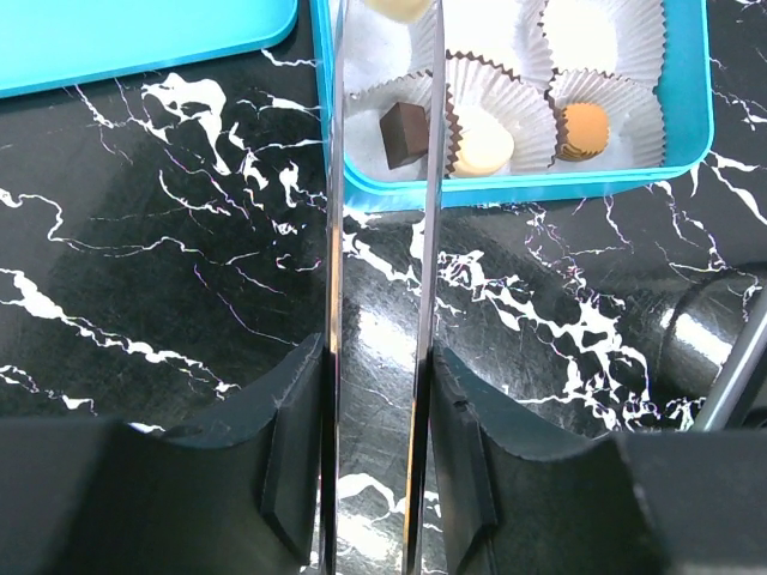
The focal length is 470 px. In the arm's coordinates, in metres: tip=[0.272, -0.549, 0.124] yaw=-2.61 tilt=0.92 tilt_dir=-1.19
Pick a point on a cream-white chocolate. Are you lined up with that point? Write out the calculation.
Cream-white chocolate: at (485, 146)
Going straight down, the gripper lands at: (343, 335)
Error right in the picture ≈ 0.072 m
Error up in the picture ≈ 0.100 m
Picture right, in the arm's axes = (cos(yaw), sin(yaw)) = (cos(-2.61), sin(-2.61)) = (-0.862, -0.507)
Picture up, in the arm's axes = (-sin(yaw), cos(yaw)) = (0.507, -0.862)
Move = error right · picture right + error up · picture up = 0.072 · (-0.862, -0.507) + 0.100 · (0.507, -0.862) = (-0.011, -0.123) m
New position = tip + move = (0.272, -0.549) + (-0.011, -0.123) = (0.261, -0.672) m
Length of the move = √((-0.011)² + (-0.123)²) = 0.123 m
Lined up (within 0.02 m)? 0.123 ≥ 0.02, so no
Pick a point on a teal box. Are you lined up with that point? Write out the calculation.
Teal box: at (686, 80)
Going straight down, the gripper lands at: (343, 335)
Error right in the picture ≈ 0.166 m
Error up in the picture ≈ 0.132 m
Picture right, in the arm's axes = (cos(yaw), sin(yaw)) = (cos(-2.61), sin(-2.61)) = (-0.862, -0.507)
Picture up, in the arm's axes = (-sin(yaw), cos(yaw)) = (0.507, -0.862)
Move = error right · picture right + error up · picture up = 0.166 · (-0.862, -0.507) + 0.132 · (0.507, -0.862) = (-0.076, -0.198) m
New position = tip + move = (0.272, -0.549) + (-0.076, -0.198) = (0.196, -0.747) m
Length of the move = √((-0.076)² + (-0.198)²) = 0.212 m
Lined up (within 0.02 m)? 0.212 ≥ 0.02, so no
